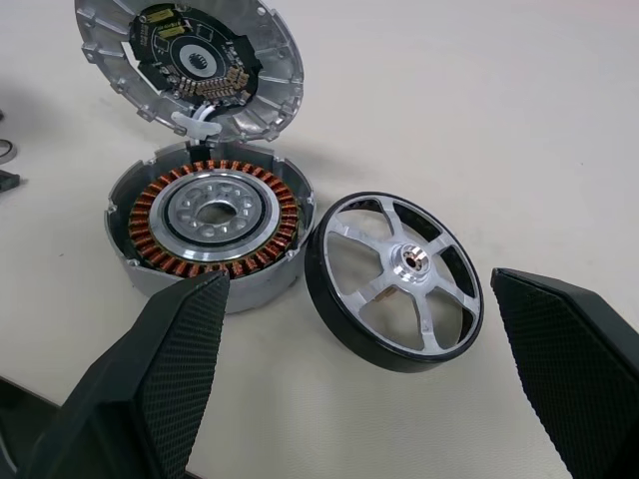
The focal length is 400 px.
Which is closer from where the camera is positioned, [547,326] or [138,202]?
[547,326]

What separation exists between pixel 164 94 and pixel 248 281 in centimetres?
9.9

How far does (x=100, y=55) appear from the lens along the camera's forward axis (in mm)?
168

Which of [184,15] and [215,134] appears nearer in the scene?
[184,15]

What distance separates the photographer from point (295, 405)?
15.5 cm

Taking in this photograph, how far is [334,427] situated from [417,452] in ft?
0.104

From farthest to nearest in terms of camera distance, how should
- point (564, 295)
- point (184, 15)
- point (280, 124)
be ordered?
point (280, 124), point (184, 15), point (564, 295)

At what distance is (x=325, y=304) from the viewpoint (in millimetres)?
154

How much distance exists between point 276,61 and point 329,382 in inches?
5.27

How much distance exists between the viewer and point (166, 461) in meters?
0.064

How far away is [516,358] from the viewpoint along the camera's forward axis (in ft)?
0.299

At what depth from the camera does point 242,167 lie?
0.676 ft

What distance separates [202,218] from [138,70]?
0.072 meters

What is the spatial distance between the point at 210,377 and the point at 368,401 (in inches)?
3.59

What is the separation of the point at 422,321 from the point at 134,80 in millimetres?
166

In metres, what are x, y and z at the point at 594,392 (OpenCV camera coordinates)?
(0.047, 0.026, 0.066)

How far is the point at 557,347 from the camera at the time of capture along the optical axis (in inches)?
2.96

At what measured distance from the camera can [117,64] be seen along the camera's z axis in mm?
172

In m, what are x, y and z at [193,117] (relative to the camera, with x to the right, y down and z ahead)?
(-0.059, -0.059, 0.191)

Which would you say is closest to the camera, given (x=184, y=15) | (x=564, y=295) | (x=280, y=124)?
(x=564, y=295)

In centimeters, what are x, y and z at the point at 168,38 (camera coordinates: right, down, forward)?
(-6.0, -8.3, 16.1)

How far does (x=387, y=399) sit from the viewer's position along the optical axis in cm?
15.9
